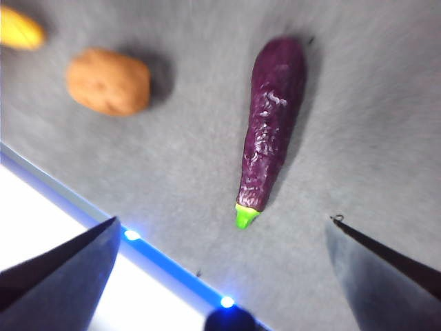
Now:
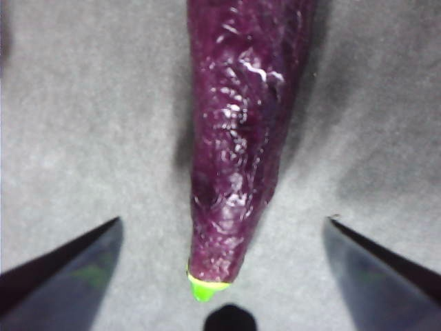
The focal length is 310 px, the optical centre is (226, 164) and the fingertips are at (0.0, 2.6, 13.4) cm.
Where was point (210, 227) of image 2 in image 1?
[250, 170]
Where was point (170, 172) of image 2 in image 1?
[234, 155]
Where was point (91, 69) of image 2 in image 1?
[206, 102]
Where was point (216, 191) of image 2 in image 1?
[254, 151]
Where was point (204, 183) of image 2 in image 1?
[249, 147]
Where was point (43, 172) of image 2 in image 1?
[171, 150]
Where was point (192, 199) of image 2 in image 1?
[243, 157]
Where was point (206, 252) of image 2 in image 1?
[247, 186]
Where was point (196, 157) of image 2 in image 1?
[247, 135]
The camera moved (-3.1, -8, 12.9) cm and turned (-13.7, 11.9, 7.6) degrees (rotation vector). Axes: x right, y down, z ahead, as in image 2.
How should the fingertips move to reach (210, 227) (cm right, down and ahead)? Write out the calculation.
In image 1: (250, 170)
Lens distortion: small
Without the rotation = (250, 170) rotated by (13.7, -11.9, -7.6) degrees = (181, 96)
Disparity in y = 96 - 227 = -131 px
Pixels from centre = 96 - 164 = -68 px
Depth = (focal length * move down - pixels from centre * move ahead) / disparity = (310 * (-8) - (-68) * 12.9) / (-131) = (-2480 - (-877.2)) / (-131) = -1602.8 / (-131) = 12.2 cm
Right of the camera = (x - centre x) * depth / focal length = (210 - 226) * 12.2 / 310 = -0.6 cm
Down from the camera = (y - centre y) * depth / focal length = (227 - 164) * 12.2 / 310 = 2.5 cm
From the fingertips = (right, down, depth) - fingertips = (-0.6, 2.5, 12.2) - (0.0, 2.6, 13.4) = (-0.6, -0.1, -1.2) cm
Between the fingers? yes
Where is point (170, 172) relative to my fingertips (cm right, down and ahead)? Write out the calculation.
In image 1: (234, 155)
Lens distortion: small
Without the rotation = (234, 155) rotated by (13.7, -11.9, -7.6) degrees = (161, 81)
Disparity in y = 81 - 172 = -91 px
Pixels from centre = 81 - 164 = -83 px
Depth = (focal length * move down - pixels from centre * move ahead) / disparity = (310 * (-8) - (-83) * 12.9) / (-91) = (-2480 - (-1070.7)) / (-91) = -1409.3 / (-91) = 15.5 cm
Right of the camera = (x - centre x) * depth / focal length = (170 - 226) * 15.5 / 310 = -2.8 cm
Down from the camera = (y - centre y) * depth / focal length = (172 - 164) * 15.5 / 310 = 0.4 cm
From the fingertips = (right, down, depth) - fingertips = (-2.8, 0.4, 15.5) - (0.0, 2.6, 13.4) = (-2.8, -2.2, 2.1) cm
Between the fingers? no
